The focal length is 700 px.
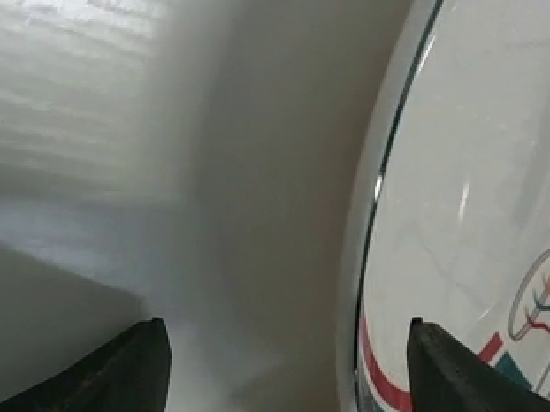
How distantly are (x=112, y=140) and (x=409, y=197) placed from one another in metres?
0.089

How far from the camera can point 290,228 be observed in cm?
16.7

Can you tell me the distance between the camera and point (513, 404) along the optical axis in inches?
3.57

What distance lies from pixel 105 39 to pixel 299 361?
0.114 metres

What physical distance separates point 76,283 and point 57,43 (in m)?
0.044

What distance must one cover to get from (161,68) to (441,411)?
74 millimetres

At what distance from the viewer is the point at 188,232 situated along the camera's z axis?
0.144 metres

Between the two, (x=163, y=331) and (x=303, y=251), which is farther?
(x=303, y=251)

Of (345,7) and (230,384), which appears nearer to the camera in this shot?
(345,7)

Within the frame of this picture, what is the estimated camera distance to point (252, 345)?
0.176 m

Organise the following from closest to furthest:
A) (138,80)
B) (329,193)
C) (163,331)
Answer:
(138,80)
(163,331)
(329,193)

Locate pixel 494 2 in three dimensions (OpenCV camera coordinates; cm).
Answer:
(5.6, -5.2, 17.7)

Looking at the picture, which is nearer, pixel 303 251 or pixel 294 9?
pixel 294 9

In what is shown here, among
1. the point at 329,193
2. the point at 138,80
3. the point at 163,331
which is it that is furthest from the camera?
the point at 329,193

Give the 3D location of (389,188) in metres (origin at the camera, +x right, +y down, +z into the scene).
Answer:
(0.029, -0.004, 0.175)

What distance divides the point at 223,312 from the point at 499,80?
0.102m

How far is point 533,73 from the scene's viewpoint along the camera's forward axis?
0.208m

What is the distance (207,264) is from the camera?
151 mm

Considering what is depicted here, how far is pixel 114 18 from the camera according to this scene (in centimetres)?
11.3

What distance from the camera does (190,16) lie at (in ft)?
0.402

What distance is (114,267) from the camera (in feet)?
0.436

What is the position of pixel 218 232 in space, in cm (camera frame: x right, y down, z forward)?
(-1.2, 0.6, 15.0)

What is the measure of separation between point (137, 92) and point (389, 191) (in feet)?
0.252
